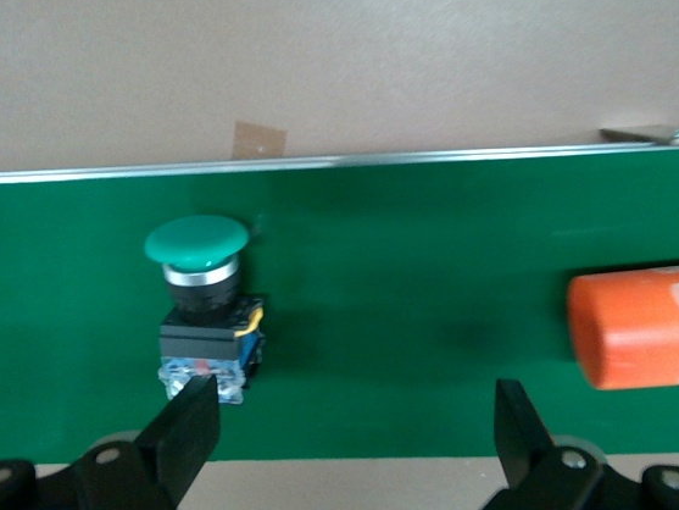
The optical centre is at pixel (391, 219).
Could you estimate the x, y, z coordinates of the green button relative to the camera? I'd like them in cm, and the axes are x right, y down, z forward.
(-7.7, 0.9, 18.7)

